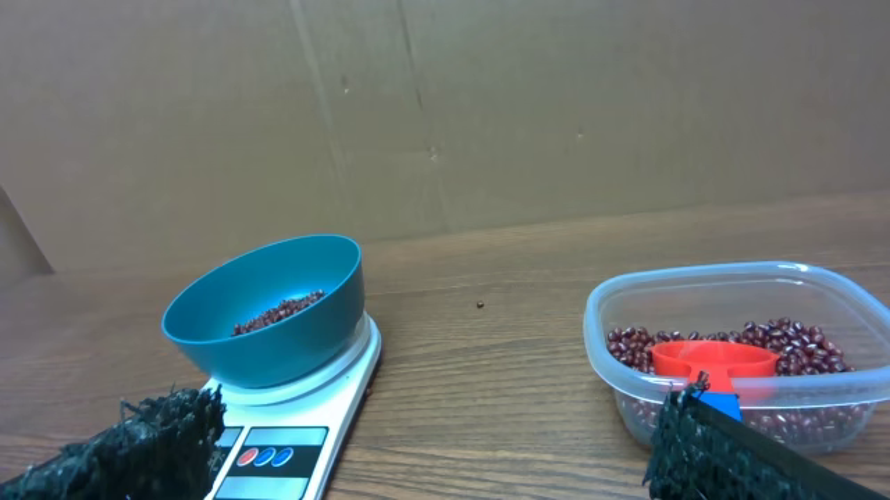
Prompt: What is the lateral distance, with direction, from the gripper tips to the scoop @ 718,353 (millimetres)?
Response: 165 right

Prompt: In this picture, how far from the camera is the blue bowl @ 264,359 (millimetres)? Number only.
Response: 323

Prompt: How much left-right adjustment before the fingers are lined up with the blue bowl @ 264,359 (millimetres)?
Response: 128 left

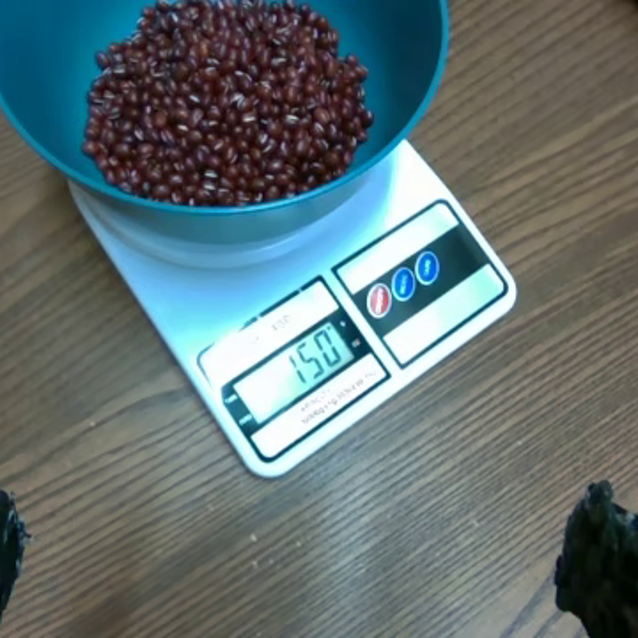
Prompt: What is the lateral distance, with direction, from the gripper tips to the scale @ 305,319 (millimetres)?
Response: 2 right

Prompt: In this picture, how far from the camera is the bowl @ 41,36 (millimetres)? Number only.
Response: 226

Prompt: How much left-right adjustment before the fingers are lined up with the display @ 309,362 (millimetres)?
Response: 4 right

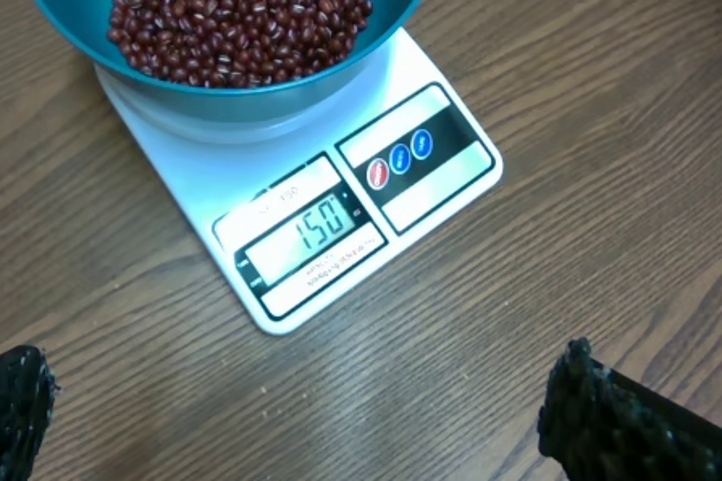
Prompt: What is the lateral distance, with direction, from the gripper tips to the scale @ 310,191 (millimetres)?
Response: 2 right

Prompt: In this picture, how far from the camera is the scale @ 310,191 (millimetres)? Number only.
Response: 257

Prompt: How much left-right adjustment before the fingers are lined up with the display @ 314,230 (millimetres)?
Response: 4 right

